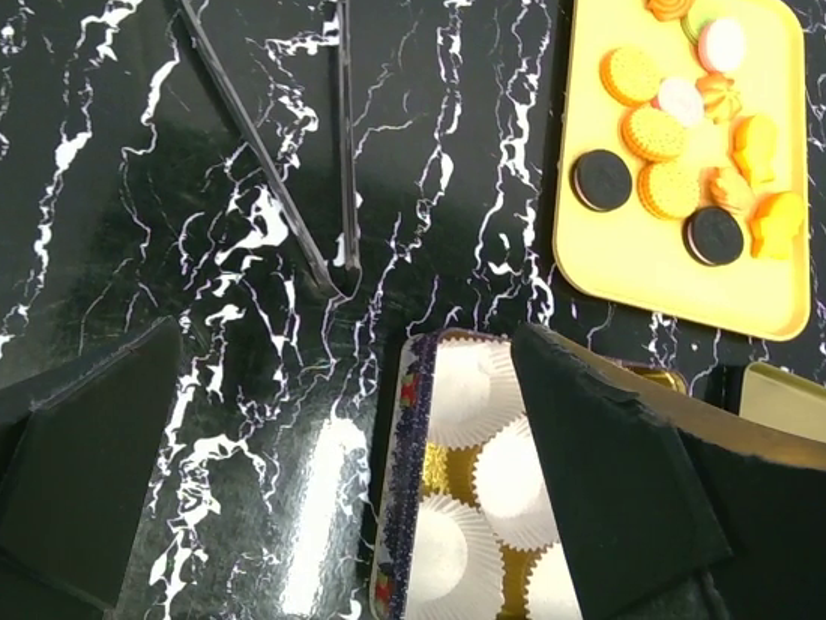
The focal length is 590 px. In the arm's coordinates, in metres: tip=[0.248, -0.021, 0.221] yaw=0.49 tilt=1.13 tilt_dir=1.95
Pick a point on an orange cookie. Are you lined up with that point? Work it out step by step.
Orange cookie: pixel (655, 135)
Going straight down, the gripper lands at: (264, 381)
Error right in the image ≈ 0.283 m
Error up in the image ≈ 0.188 m
Image right, in the arm's axes = (cos(yaw), sin(yaw)) = (cos(0.49), sin(0.49)) = (0.882, 0.471)
Image up, in the arm's axes = (-sin(yaw), cos(yaw)) = (-0.471, 0.882)
Move = error right * image right + error up * image up = 0.283 * (0.882, 0.471) + 0.188 * (-0.471, 0.882) = (0.161, 0.299) m
Target = tip + move = (0.248, -0.021) + (0.161, 0.299) = (0.409, 0.278) m
Distance to move = sqrt(0.161^2 + 0.299^2) = 0.340 m
Lined up (within 0.02 m)? 0.340 >= 0.02, so no
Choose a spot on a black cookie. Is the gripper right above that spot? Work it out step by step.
Black cookie: pixel (601, 177)
Going straight down, the gripper lands at: (264, 381)
Error right in the image ≈ 0.234 m
Error up in the image ≈ 0.150 m
Image right, in the arm's axes = (cos(yaw), sin(yaw)) = (cos(0.49), sin(0.49)) = (0.882, 0.471)
Image up, in the arm's axes = (-sin(yaw), cos(yaw)) = (-0.471, 0.882)
Move = error right * image right + error up * image up = 0.234 * (0.882, 0.471) + 0.150 * (-0.471, 0.882) = (0.136, 0.243) m
Target = tip + move = (0.248, -0.021) + (0.136, 0.243) = (0.384, 0.222) m
Distance to move = sqrt(0.136^2 + 0.243^2) = 0.278 m
Lined up (within 0.02 m)? 0.278 >= 0.02, so no
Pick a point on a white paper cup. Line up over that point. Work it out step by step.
White paper cup: pixel (478, 398)
Going straight down, the gripper lands at: (264, 381)
Error right in the image ≈ 0.121 m
Error up in the image ≈ -0.009 m
Image right, in the arm's axes = (cos(yaw), sin(yaw)) = (cos(0.49), sin(0.49)) = (0.882, 0.471)
Image up, in the arm's axes = (-sin(yaw), cos(yaw)) = (-0.471, 0.882)
Move = error right * image right + error up * image up = 0.121 * (0.882, 0.471) + (-0.009) * (-0.471, 0.882) = (0.111, 0.049) m
Target = tip + move = (0.248, -0.021) + (0.111, 0.049) = (0.359, 0.028) m
Distance to move = sqrt(0.111^2 + 0.049^2) = 0.121 m
Lined up before the move (within 0.02 m)? 0.121 >= 0.02, so no
